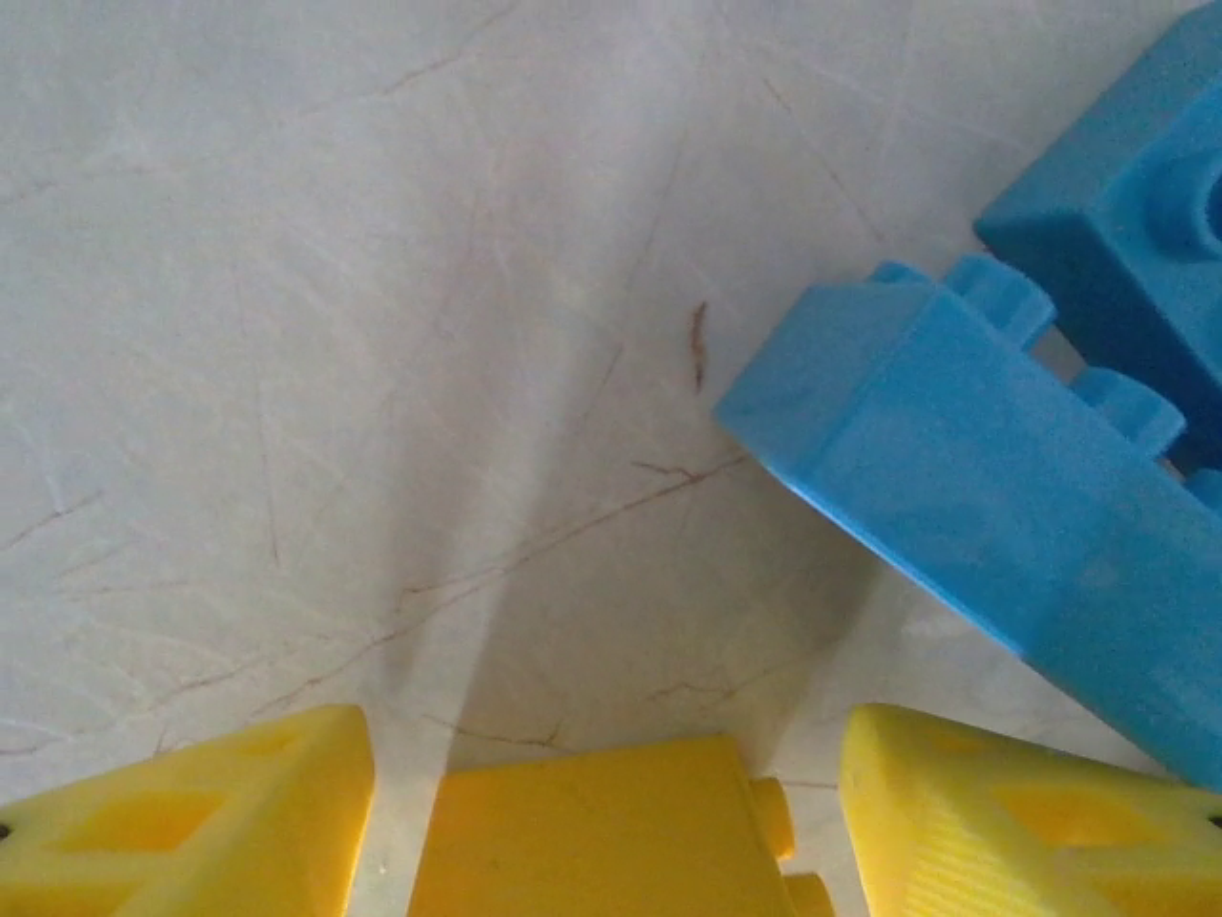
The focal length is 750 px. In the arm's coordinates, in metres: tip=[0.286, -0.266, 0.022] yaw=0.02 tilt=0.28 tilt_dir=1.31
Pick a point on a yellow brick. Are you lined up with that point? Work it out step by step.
Yellow brick: pixel (592, 831)
Going straight down, the gripper lands at: (606, 744)
Gap right in the image ≈ -0.002 m
Gap up in the image ≈ -0.004 m
Image right, in the arm's axes = (cos(yaw), sin(yaw)) = (cos(0.02), sin(0.02)) = (1.000, 0.020)
Image up, in the arm's axes = (-sin(yaw), cos(yaw)) = (-0.020, 1.000)
Move = gap right * image right + gap up * image up = -0.002 * (1.000, 0.020) + (-0.004) * (-0.020, 1.000) = (-0.002, -0.004) m
New position = tip + move = (0.286, -0.266) + (-0.002, -0.004) = (0.284, -0.270) m
Distance to move = sqrt((-0.002)^2 + (-0.004)^2) = 0.004 m
Lined up (within 0.02 m)? 0.004 < 0.02, so yes
